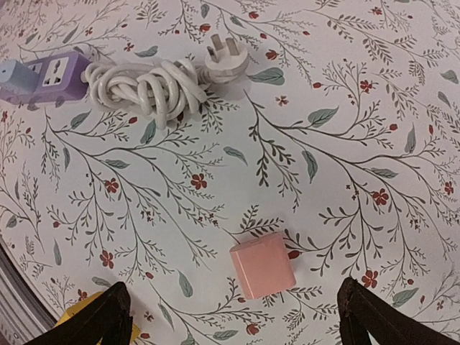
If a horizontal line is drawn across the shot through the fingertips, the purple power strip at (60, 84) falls above it.
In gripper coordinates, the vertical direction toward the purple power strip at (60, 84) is up.
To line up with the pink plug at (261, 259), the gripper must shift right.
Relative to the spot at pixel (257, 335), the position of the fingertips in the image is higher.
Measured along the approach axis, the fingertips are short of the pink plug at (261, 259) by 6.6 cm.
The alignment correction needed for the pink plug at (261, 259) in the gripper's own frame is 2.1 cm to the right and 4.3 cm down.
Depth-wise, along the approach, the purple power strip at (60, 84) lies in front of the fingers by 16.4 cm.
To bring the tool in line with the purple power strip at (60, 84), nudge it left.
